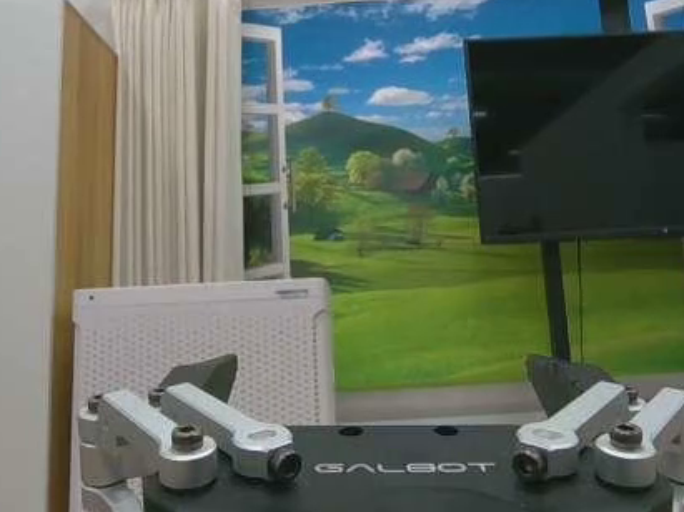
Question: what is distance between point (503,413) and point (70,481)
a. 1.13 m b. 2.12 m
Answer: a

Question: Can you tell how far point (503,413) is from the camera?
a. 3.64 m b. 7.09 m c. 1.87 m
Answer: c

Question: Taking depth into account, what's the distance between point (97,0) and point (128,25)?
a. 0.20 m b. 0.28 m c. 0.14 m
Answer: b

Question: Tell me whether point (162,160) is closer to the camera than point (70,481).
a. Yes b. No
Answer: b

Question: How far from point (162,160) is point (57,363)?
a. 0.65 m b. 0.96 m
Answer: a

